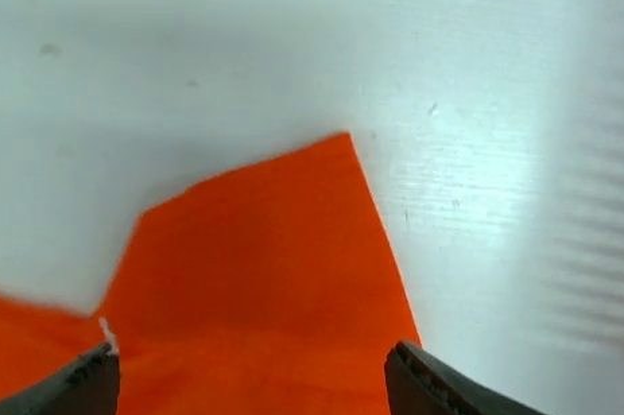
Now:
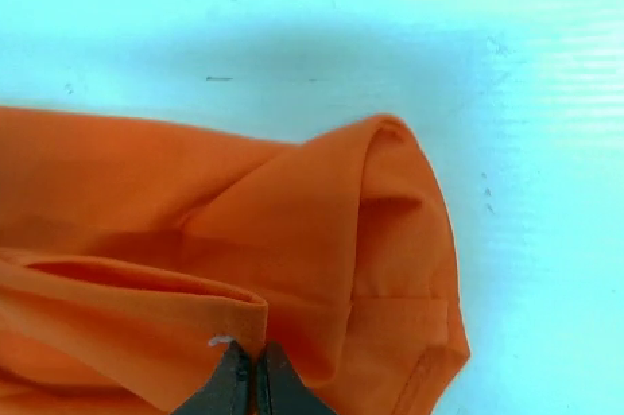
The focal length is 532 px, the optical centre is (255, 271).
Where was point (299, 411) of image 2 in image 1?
on the gripper
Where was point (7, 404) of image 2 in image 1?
out of view
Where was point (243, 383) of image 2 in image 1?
on the gripper
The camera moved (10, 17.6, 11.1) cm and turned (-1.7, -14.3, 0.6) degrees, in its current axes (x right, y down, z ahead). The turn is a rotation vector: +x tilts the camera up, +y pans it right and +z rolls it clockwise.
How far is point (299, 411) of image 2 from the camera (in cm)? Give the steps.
Same point in image 1: it moves with the camera, so can't triangulate
Estimated depth ≈ 9.4 cm
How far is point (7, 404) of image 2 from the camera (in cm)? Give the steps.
Same point in image 1: out of view, so can't triangulate
Estimated depth ≈ 24.1 cm
